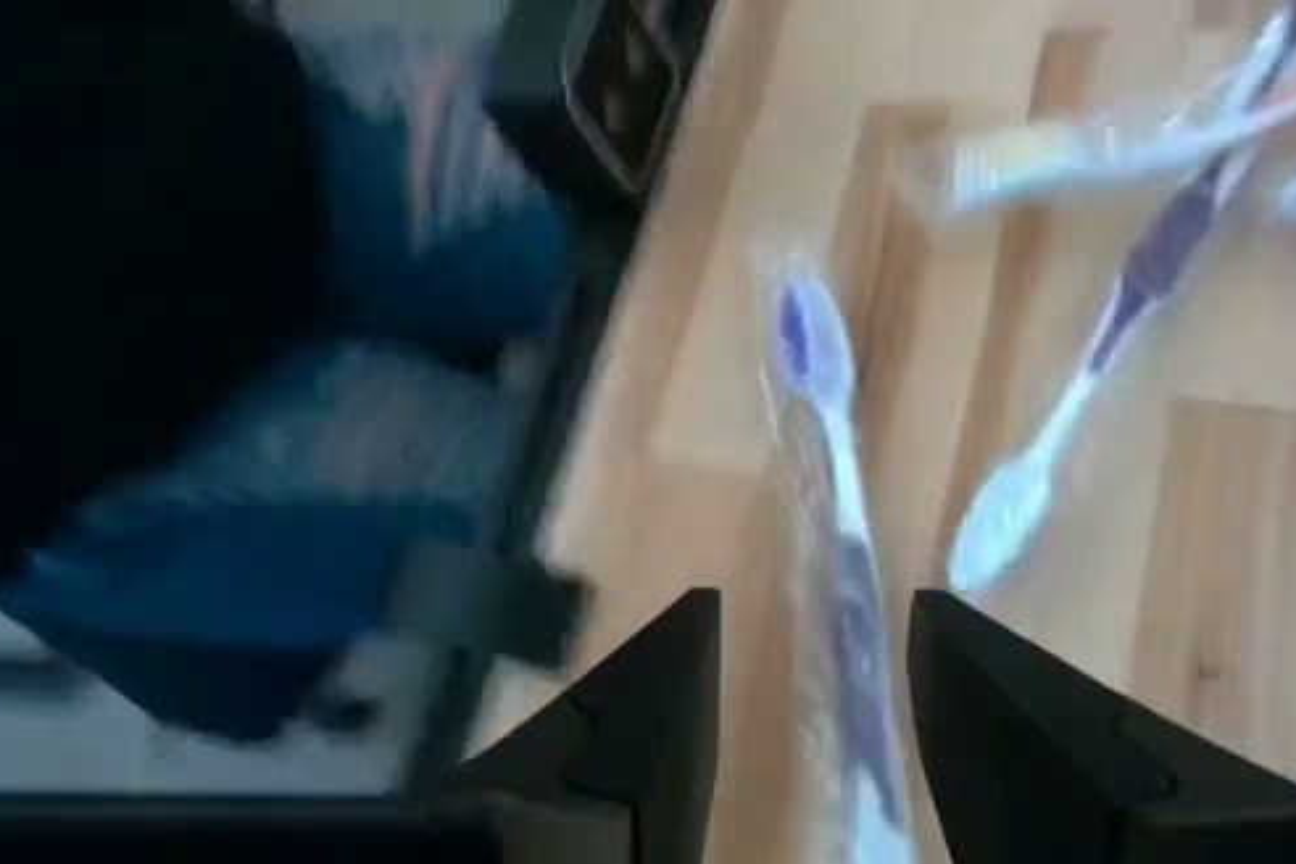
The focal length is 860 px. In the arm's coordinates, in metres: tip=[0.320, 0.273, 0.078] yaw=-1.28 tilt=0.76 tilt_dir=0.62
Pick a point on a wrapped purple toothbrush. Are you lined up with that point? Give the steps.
Wrapped purple toothbrush: pixel (833, 612)
Spot straight below the gripper: (900, 691)
Error right in the picture ≈ -0.013 m
Error up in the picture ≈ 0.017 m
Picture right, in the arm's axes = (cos(yaw), sin(yaw)) = (cos(-1.28), sin(-1.28)) = (0.287, -0.958)
Picture up, in the arm's axes = (-sin(yaw), cos(yaw)) = (0.958, 0.287)
Move = error right × picture right + error up × picture up = -0.013 × (0.287, -0.958) + 0.017 × (0.958, 0.287) = (0.013, 0.017) m
Target = tip + move = (0.320, 0.273) + (0.013, 0.017) = (0.333, 0.290) m
Length of the move = √(0.013² + 0.017²) = 0.021 m
Lined up (within 0.02 m)? 0.021 ≥ 0.02, so no
